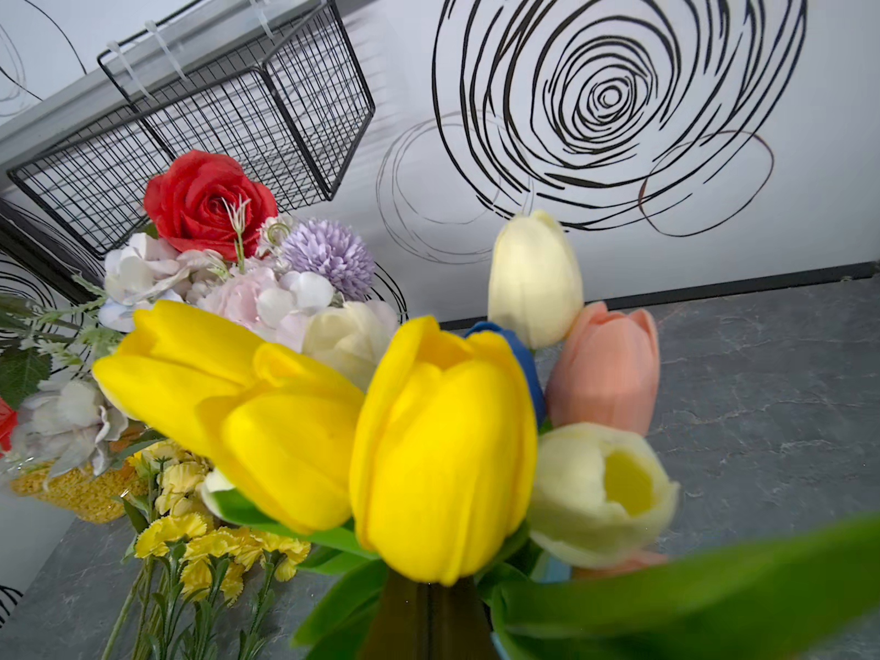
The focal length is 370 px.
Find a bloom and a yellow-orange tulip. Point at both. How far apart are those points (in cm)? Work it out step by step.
Bloom: at (535, 276), depth ≈ 12.0 cm
Yellow-orange tulip: at (180, 379), depth ≈ 7.9 cm
Difference in the image plane ≈ 9.2 cm
Depth difference = 12.0 − 7.9 = 4.1 cm
Straight-line distance = √(difference in the image plane² + depth difference²) = √(9.2² + 4.1²) = 10.1 cm
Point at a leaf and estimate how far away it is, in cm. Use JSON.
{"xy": [22, 367], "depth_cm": 26.4}
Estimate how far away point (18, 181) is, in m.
0.301
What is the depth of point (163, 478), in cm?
48.8
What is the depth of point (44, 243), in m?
0.629
